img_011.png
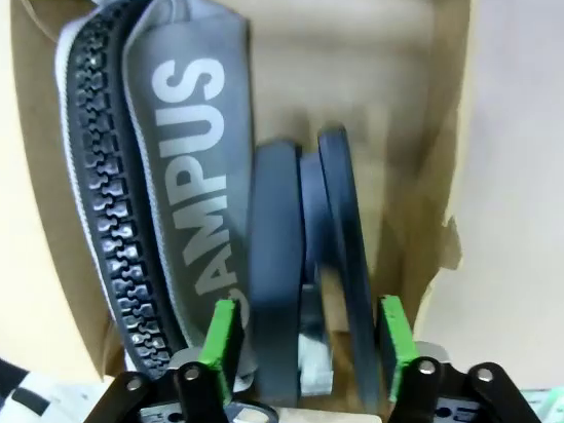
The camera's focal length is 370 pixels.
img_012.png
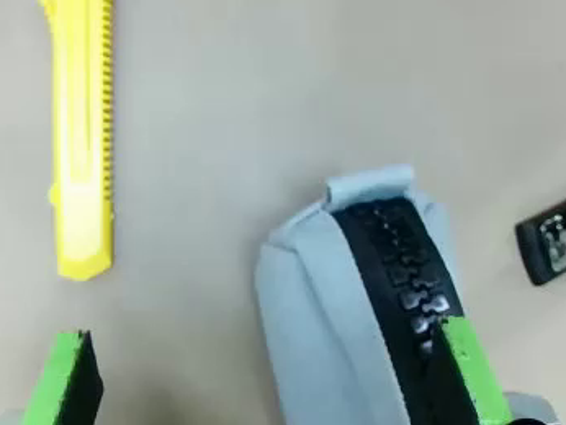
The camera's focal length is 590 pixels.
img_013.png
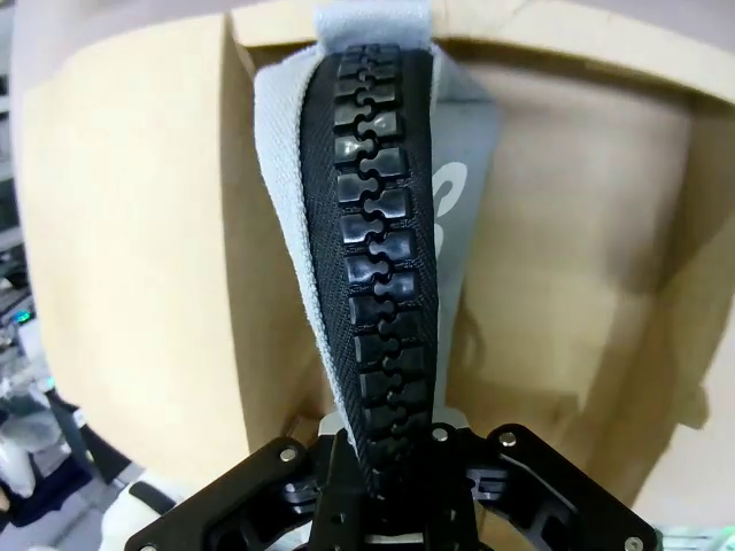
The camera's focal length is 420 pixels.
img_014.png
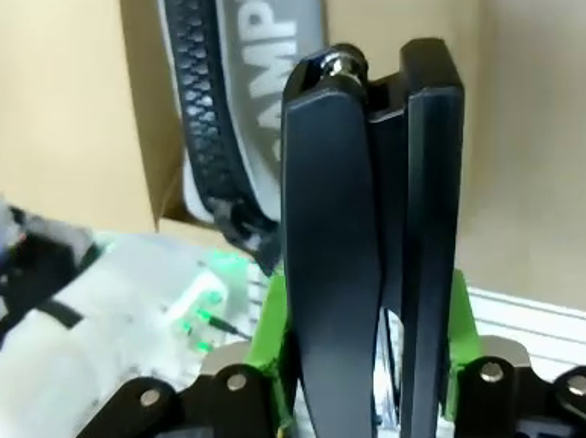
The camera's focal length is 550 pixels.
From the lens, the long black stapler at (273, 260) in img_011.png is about 15.4cm away.
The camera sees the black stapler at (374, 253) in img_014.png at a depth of 10.8cm.
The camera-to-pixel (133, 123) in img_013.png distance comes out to 14.0cm.
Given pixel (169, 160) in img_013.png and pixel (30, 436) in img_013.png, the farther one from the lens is pixel (30, 436) in img_013.png.
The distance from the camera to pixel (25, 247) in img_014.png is 213.1cm.
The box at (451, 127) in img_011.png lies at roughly 13.2cm from the camera.
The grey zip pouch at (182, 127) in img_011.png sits 16.8cm from the camera.
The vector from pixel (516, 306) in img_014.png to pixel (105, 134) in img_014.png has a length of 40.8cm.
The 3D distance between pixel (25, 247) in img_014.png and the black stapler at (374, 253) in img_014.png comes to 232.2cm.
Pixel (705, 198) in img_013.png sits 13.0cm from the camera.
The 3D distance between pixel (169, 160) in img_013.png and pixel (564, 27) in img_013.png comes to 13.7cm.
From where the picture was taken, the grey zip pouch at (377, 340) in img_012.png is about 17.7cm away.
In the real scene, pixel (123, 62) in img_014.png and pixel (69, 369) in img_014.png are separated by 32.1cm, point to point.
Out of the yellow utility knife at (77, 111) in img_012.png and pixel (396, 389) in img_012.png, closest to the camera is pixel (396, 389) in img_012.png.
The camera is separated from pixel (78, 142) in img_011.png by 12.4cm.
